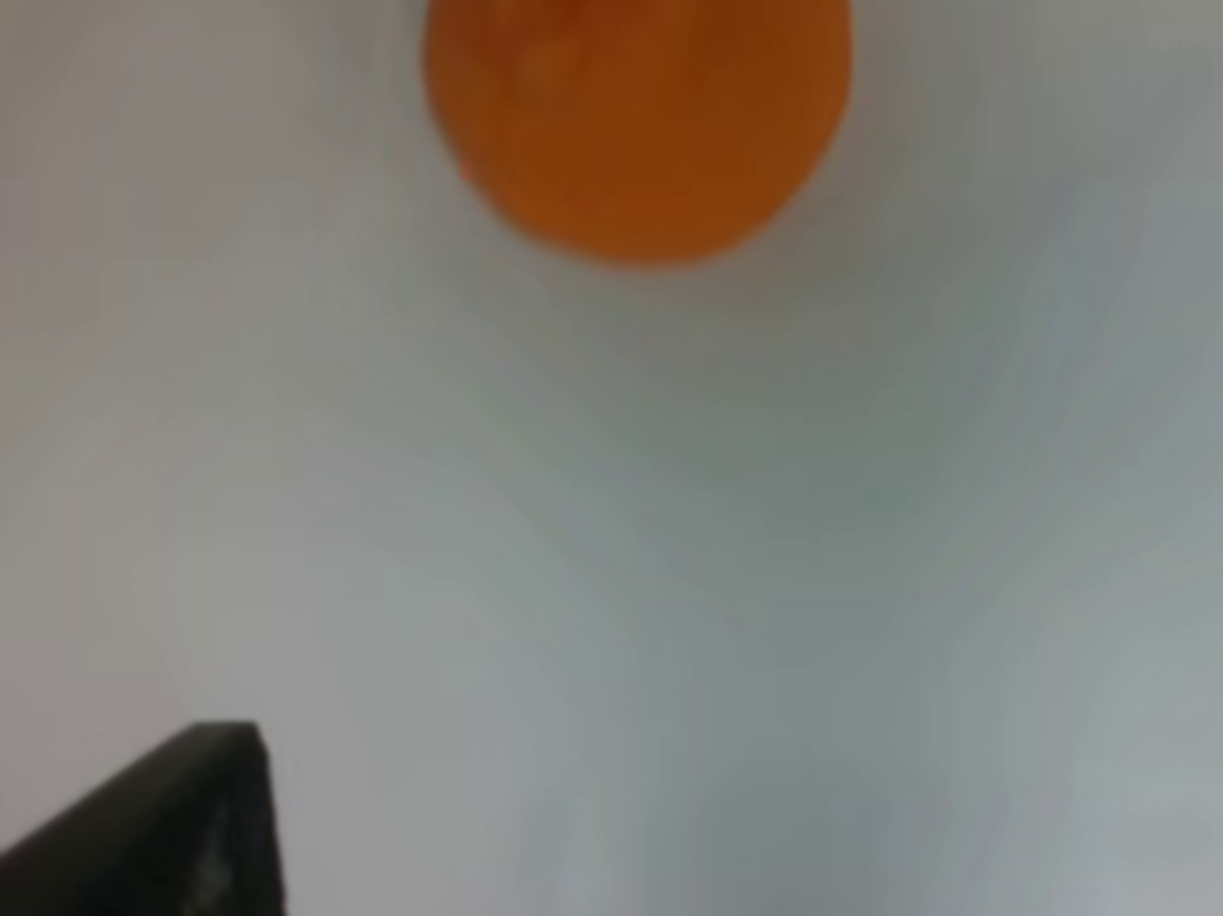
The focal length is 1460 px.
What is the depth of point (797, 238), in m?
0.338
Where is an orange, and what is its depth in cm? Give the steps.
Pixel: (639, 65)
Edge pixels: (425, 68), (850, 68)
Span in the image = 850 - 425 = 425 px
Physical span: about 9.0 cm
Distance = focal length * physical span / span in the image = 1460 * 9.0 / 425 = 30.9 cm
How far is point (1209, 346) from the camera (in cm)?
33.8
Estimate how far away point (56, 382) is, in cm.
34.3
